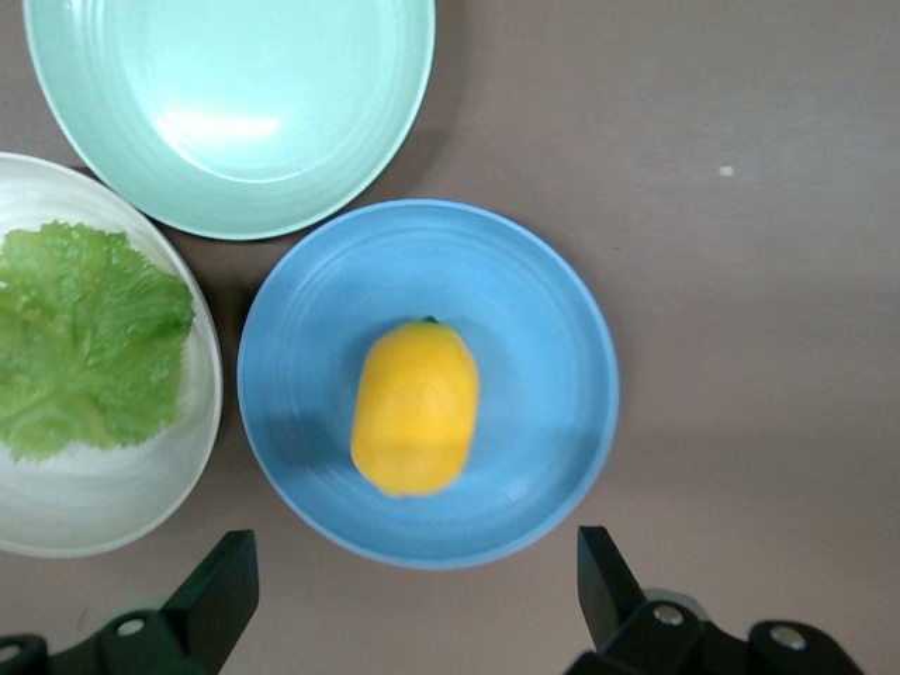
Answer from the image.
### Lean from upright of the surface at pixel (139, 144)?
58 degrees

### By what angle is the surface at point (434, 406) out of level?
22 degrees

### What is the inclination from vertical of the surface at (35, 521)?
54 degrees

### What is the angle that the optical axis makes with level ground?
78 degrees

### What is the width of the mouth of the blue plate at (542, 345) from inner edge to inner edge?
7.5 inches

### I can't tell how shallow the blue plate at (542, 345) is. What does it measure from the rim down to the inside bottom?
0.8 inches

